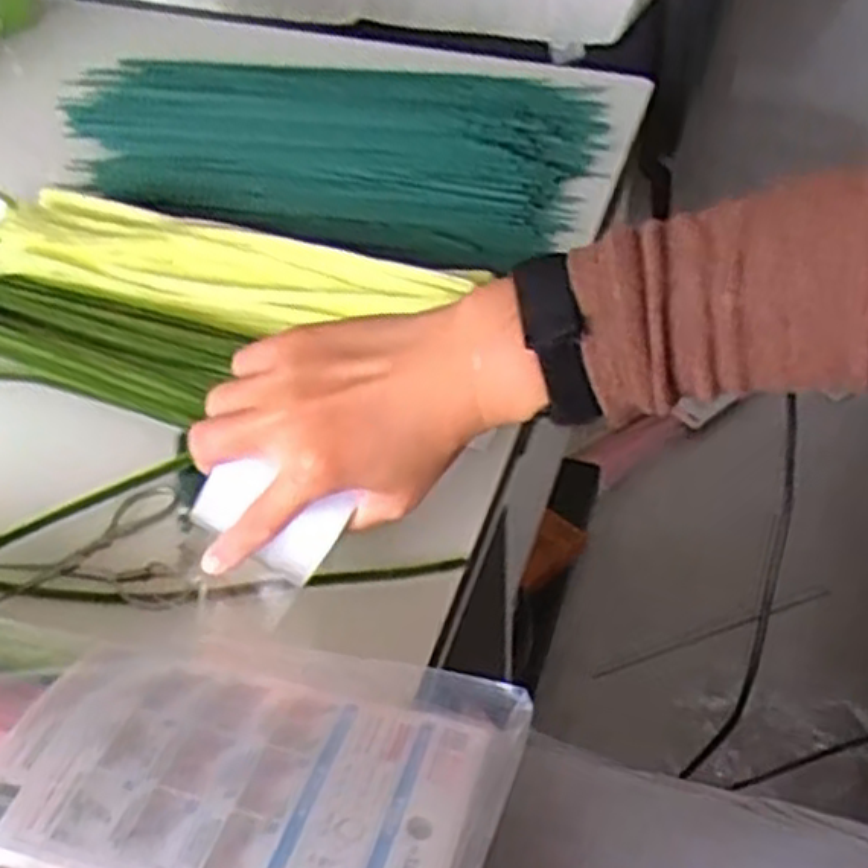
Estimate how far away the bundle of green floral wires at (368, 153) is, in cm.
74.4
